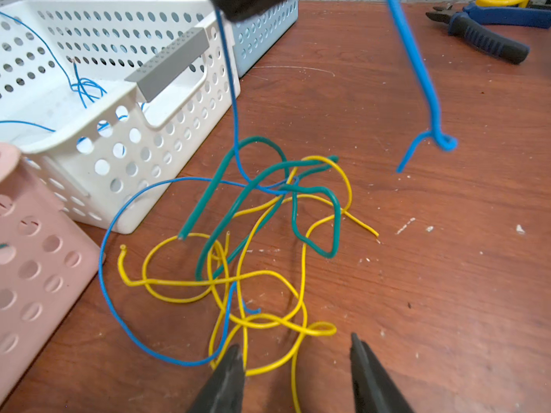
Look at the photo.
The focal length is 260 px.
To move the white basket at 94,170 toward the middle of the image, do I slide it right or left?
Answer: right
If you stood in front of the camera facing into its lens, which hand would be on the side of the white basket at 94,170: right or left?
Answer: right
